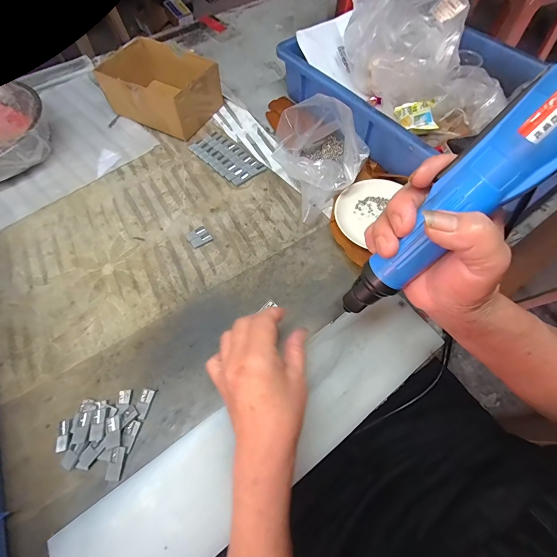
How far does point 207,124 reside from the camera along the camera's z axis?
1.724 ft

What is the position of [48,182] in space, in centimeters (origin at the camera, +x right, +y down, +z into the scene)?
(-35.1, -14.6, 45.6)

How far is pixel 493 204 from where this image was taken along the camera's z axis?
168mm

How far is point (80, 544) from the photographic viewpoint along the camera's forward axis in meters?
0.257

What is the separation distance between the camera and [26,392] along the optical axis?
1.064 ft

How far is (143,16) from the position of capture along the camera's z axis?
2.065 metres

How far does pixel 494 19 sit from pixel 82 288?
2.057 meters

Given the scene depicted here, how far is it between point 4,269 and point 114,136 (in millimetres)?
271

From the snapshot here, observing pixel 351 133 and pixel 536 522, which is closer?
pixel 536 522

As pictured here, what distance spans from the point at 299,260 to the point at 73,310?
0.289 meters

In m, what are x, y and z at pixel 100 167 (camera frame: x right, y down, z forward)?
(-0.285, -0.177, 0.478)

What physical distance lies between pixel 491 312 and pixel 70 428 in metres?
0.396

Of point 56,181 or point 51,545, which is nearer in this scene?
point 51,545

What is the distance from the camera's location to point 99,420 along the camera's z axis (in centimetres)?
30.0

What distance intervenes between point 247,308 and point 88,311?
0.645 feet

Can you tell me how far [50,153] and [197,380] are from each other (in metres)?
0.451

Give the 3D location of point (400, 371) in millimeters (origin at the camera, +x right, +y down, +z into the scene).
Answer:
(131, 99, 320)

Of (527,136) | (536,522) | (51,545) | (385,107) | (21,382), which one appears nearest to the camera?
(527,136)

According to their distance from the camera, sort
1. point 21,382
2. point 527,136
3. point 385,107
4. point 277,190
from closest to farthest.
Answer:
point 527,136 < point 21,382 < point 277,190 < point 385,107

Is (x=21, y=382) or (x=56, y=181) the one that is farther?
(x=56, y=181)

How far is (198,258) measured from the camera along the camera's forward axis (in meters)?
0.400

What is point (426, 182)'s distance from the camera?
0.639ft

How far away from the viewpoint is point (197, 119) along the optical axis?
0.507 meters
